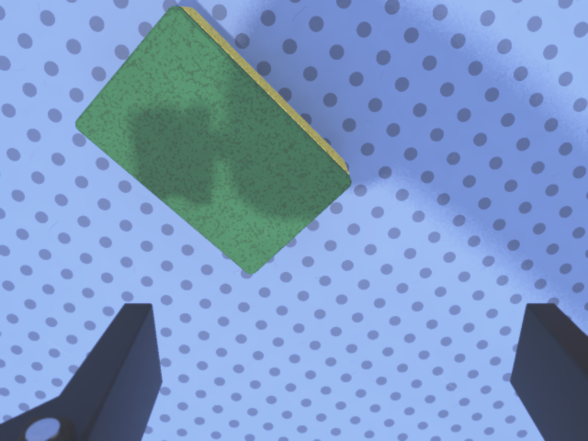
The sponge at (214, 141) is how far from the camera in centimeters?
19.1 cm
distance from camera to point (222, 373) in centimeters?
27.2 cm
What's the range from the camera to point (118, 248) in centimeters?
24.2 cm
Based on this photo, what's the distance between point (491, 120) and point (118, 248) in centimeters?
18.6 cm
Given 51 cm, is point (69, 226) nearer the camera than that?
yes
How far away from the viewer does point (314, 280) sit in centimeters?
25.0 cm
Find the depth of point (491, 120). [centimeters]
21.9 cm
